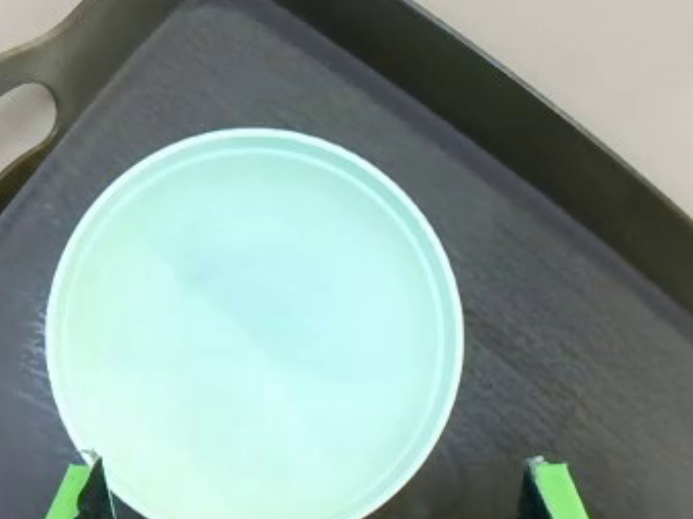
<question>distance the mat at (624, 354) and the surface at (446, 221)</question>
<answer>Looks like 86 mm.</answer>
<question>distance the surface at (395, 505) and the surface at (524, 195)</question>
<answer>Looks like 123 mm.</answer>
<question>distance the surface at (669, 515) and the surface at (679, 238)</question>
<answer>Looks like 108 mm.</answer>
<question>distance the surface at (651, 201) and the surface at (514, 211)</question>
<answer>Looks like 52 mm.</answer>
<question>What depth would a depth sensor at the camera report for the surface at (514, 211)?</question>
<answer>The surface at (514, 211) sits about 271 mm away.</answer>
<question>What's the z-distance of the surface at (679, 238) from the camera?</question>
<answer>Its depth is about 263 mm.</answer>
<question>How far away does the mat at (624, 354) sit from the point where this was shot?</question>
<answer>The camera is 270 mm from the mat at (624, 354).</answer>
